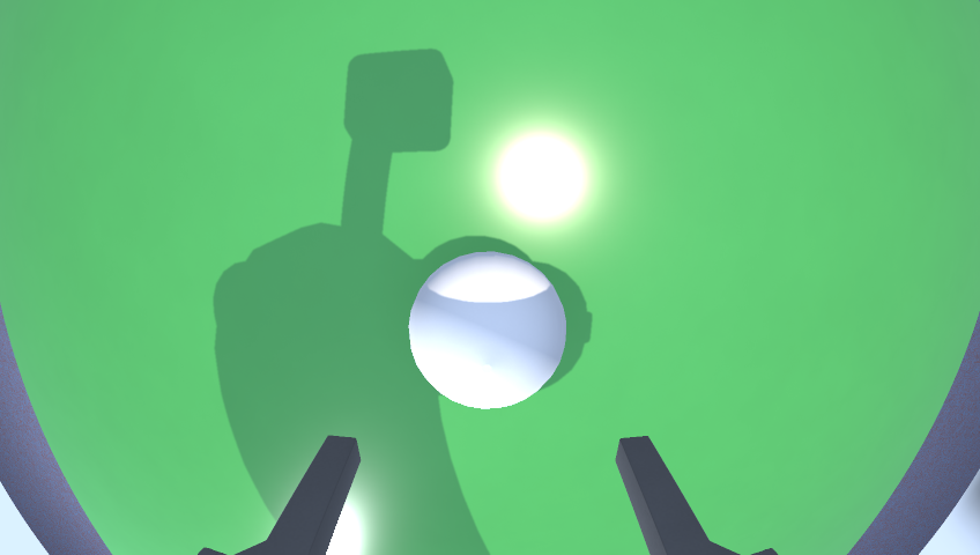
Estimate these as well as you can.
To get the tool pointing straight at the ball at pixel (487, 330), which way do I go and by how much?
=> 0.00 meters to the left and 0.02 meters up, then it's aligned.
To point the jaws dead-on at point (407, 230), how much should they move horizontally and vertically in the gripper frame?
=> Shift 0.04 meters to the left and 0.04 meters up.
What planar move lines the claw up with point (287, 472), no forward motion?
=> Approximately 0.14 meters to the left and 0.12 meters down.
